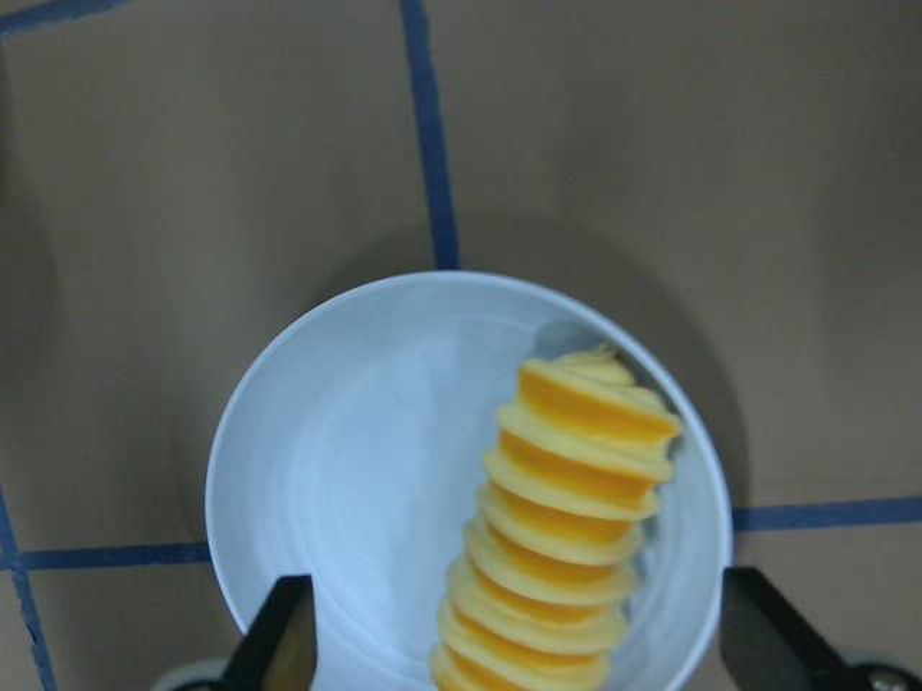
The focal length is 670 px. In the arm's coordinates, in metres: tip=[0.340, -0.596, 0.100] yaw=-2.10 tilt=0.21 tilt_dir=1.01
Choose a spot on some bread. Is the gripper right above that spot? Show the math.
Bread: at (561, 518)
Where the gripper would land: (540, 500)
Gap right in the picture ≈ 0.007 m
Gap up in the picture ≈ -0.008 m
Picture right, in the arm's axes = (cos(yaw), sin(yaw)) = (cos(-2.10), sin(-2.10)) = (-0.505, -0.863)
Picture up, in the arm's axes = (-sin(yaw), cos(yaw)) = (0.863, -0.505)
Move = gap right · picture right + gap up · picture up = 0.007 · (-0.505, -0.863) + (-0.008) · (0.863, -0.505) = (-0.010, -0.002) m
New position = tip + move = (0.340, -0.596) + (-0.010, -0.002) = (0.330, -0.598) m
Distance to move = √((-0.010)² + (-0.002)²) = 0.010 m
Lined up (within 0.02 m)? 0.010 < 0.02, so yes
